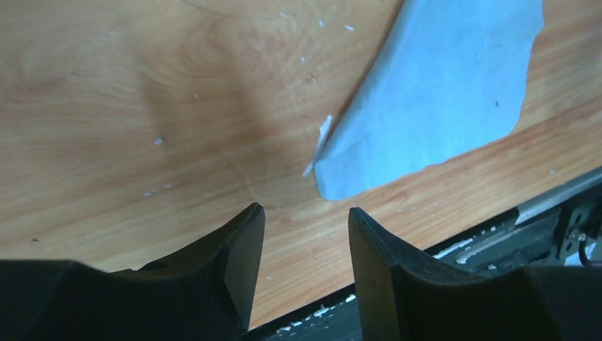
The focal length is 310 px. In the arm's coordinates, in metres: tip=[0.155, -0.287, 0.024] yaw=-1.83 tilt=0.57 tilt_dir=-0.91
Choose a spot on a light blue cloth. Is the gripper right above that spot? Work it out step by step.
Light blue cloth: at (437, 102)
Where the gripper would land: (293, 195)
Error right in the picture ≈ 0.082 m
Error up in the picture ≈ 0.045 m
Picture right, in the arm's axes = (cos(yaw), sin(yaw)) = (cos(-1.83), sin(-1.83)) = (-0.256, -0.967)
Picture up, in the arm's axes = (-sin(yaw), cos(yaw)) = (0.967, -0.256)
Move = error right × picture right + error up × picture up = 0.082 × (-0.256, -0.967) + 0.045 × (0.967, -0.256) = (0.023, -0.091) m
Target = tip + move = (0.155, -0.287) + (0.023, -0.091) = (0.178, -0.378) m
Distance to move = √(0.023² + (-0.091)²) = 0.094 m
Lined up (within 0.02 m)? 0.094 ≥ 0.02, so no
